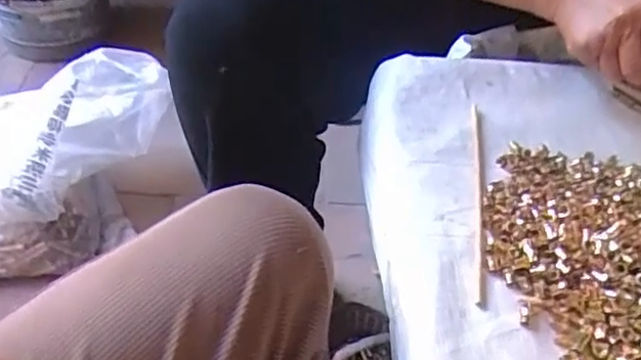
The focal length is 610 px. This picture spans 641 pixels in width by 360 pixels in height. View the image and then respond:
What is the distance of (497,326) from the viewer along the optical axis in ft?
1.359

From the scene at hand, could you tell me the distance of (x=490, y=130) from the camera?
56.2 cm

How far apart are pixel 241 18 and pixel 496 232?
16.64 inches

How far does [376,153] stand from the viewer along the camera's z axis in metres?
0.544

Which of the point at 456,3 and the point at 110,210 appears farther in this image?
the point at 110,210

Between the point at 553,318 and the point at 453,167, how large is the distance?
0.493 feet

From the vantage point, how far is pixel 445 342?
0.397 meters

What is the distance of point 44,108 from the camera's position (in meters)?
0.929

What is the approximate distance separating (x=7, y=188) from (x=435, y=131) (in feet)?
1.760

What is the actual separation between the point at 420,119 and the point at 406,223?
0.118 m

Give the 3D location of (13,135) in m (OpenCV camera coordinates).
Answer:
(-0.486, -0.071, 0.970)

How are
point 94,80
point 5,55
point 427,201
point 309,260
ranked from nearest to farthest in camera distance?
point 309,260 < point 427,201 < point 94,80 < point 5,55

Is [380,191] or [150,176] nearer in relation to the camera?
[380,191]

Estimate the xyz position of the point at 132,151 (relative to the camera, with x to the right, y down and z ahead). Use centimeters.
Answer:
(-29.5, -4.4, 96.0)

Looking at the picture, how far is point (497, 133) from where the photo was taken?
560 mm

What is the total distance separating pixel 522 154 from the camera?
52.9 centimetres

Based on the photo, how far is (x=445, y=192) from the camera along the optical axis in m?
0.494

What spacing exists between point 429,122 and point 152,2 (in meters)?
1.030

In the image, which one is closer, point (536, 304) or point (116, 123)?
point (536, 304)

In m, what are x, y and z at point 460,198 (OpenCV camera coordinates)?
(0.112, 0.015, 0.492)

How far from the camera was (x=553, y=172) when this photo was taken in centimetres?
51.3

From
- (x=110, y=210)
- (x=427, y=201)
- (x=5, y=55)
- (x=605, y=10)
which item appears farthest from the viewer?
(x=5, y=55)

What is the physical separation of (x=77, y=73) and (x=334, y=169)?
21.73 inches
